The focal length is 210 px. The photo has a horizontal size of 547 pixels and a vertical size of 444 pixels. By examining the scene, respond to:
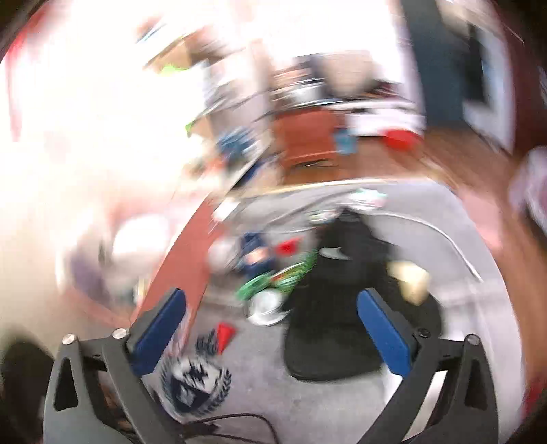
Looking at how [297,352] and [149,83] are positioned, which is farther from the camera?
[149,83]

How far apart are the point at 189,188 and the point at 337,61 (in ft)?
6.361

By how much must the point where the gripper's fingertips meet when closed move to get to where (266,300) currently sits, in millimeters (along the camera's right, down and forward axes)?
(-6, 75, 170)

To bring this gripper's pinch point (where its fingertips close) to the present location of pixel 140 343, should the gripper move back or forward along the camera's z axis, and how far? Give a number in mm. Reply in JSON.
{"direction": "back", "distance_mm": 70}

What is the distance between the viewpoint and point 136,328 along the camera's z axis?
0.066 metres

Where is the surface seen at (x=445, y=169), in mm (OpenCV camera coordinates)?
(1271, -411, 1076)

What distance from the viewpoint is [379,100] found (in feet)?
5.231

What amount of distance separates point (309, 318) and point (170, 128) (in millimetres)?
807

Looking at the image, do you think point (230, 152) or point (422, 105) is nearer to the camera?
point (230, 152)

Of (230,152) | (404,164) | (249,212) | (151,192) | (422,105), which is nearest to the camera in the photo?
(249,212)

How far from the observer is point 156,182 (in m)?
0.658

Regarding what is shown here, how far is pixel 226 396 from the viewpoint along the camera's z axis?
0.197 meters

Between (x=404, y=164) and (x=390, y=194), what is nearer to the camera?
(x=390, y=194)

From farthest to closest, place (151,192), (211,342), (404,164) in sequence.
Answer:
(404,164) > (151,192) > (211,342)

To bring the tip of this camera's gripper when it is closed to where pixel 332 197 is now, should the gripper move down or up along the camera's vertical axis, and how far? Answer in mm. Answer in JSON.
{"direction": "up", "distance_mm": 104}

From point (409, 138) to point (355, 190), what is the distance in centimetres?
156.1

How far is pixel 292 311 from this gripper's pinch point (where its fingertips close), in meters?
0.155

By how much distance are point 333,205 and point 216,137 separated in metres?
0.507

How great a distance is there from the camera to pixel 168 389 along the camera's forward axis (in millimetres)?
211

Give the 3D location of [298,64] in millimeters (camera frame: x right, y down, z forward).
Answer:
(311, -1745, 1751)

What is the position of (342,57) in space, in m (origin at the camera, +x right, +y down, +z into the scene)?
(0.723, -1.679, 1.494)

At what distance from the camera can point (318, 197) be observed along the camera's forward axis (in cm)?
49.3

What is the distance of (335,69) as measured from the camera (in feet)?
5.249

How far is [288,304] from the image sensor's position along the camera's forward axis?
0.897 feet

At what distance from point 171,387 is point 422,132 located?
2572 mm

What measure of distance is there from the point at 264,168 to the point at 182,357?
3.255 ft

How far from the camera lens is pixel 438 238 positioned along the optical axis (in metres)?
0.285
